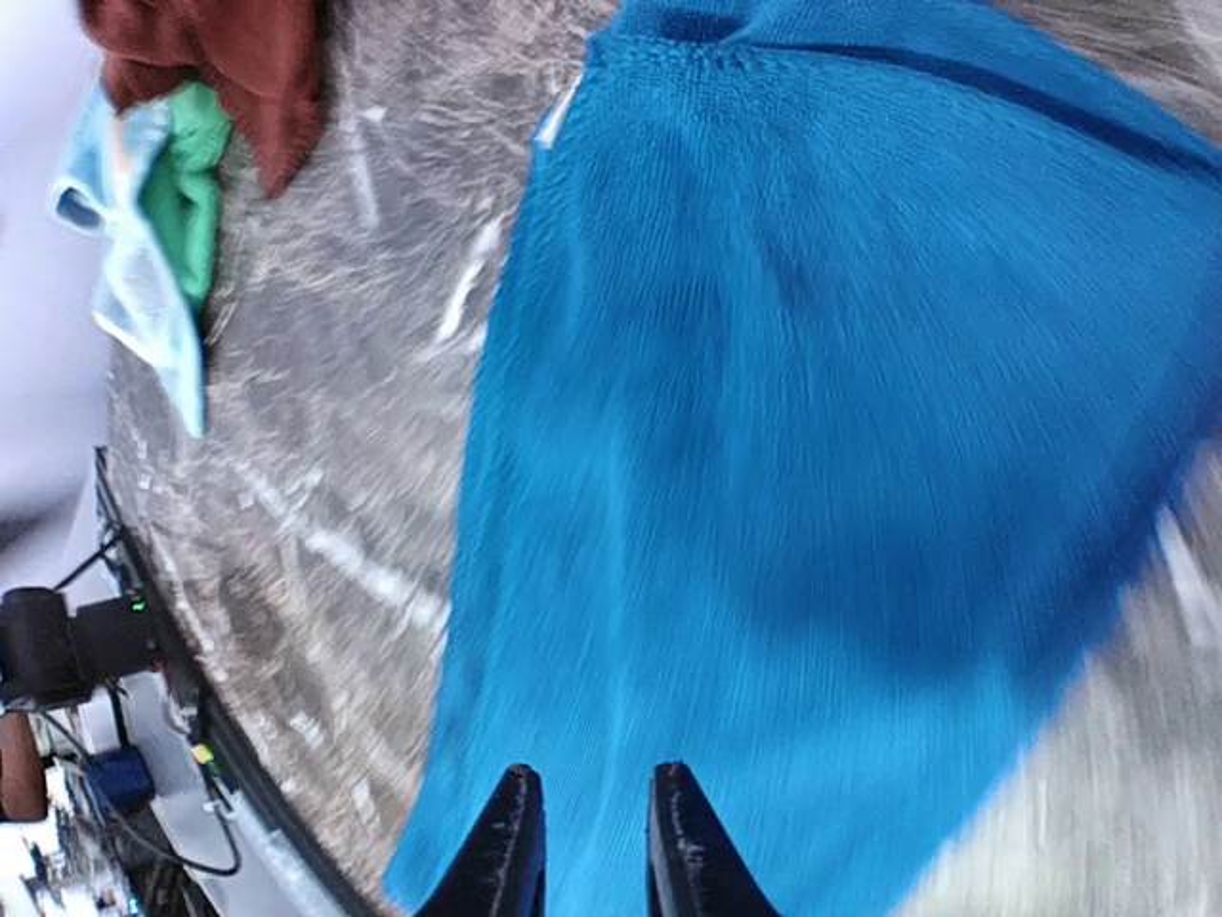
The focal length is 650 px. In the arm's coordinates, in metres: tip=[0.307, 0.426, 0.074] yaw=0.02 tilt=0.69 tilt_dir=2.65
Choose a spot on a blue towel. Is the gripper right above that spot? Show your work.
Blue towel: at (850, 383)
Where the gripper would land: (744, 664)
Error right in the picture ≈ 0.020 m
Error up in the picture ≈ 0.063 m
Picture right, in the arm's axes = (cos(yaw), sin(yaw)) = (cos(0.02), sin(0.02)) = (1.000, 0.020)
Picture up, in the arm's axes = (-sin(yaw), cos(yaw)) = (-0.020, 1.000)
Move = error right × picture right + error up × picture up = 0.020 × (1.000, 0.020) + 0.063 × (-0.020, 1.000) = (0.019, 0.063) m
Target = tip + move = (0.307, 0.426) + (0.019, 0.063) = (0.326, 0.489) m
Distance to move = √(0.019² + 0.063²) = 0.066 m
Lined up (within 0.02 m)? 0.066 ≥ 0.02, so no
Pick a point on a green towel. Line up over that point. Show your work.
Green towel: at (180, 199)
Where the gripper would land: (744, 664)
Error right in the picture ≈ -0.296 m
Error up in the picture ≈ 0.163 m
Picture right, in the arm's axes = (cos(yaw), sin(yaw)) = (cos(0.02), sin(0.02)) = (1.000, 0.020)
Picture up, in the arm's axes = (-sin(yaw), cos(yaw)) = (-0.020, 1.000)
Move = error right × picture right + error up × picture up = -0.296 × (1.000, 0.020) + 0.163 × (-0.020, 1.000) = (-0.299, 0.157) m
Target = tip + move = (0.307, 0.426) + (-0.299, 0.157) = (0.008, 0.583) m
Distance to move = √((-0.299)² + 0.157²) = 0.338 m
Lined up before moving (within 0.02 m)? 0.338 ≥ 0.02, so no
